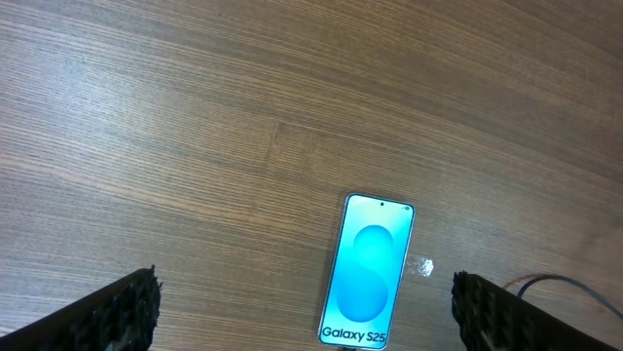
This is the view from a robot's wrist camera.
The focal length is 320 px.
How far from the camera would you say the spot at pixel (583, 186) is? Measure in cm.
35.7 cm
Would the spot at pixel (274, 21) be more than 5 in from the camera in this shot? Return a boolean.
true
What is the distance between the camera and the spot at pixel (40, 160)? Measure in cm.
25.3 cm
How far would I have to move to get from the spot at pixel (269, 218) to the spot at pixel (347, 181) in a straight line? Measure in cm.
8.1 cm
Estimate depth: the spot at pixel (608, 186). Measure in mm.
364 mm
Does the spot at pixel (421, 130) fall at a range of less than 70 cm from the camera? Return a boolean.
true
